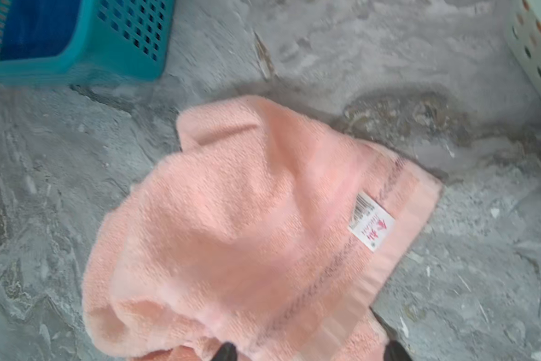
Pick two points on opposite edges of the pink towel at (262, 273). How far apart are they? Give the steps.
Real size: about 22.1 cm
Opposite edges: (104, 220), (369, 309)
Size in pixels = sqrt((369 - 104)^2 + (309 - 220)^2) = 280 px
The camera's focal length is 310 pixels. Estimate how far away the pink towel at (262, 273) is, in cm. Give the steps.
Depth = focal length * real size / size in pixels = 310 * 22.1 / 280 = 24.5 cm
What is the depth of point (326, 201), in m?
0.249
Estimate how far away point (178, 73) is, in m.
0.334
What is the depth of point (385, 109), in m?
0.247
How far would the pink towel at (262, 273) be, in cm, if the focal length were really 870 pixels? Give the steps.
Depth = focal length * real size / size in pixels = 870 * 22.1 / 280 = 68.7 cm
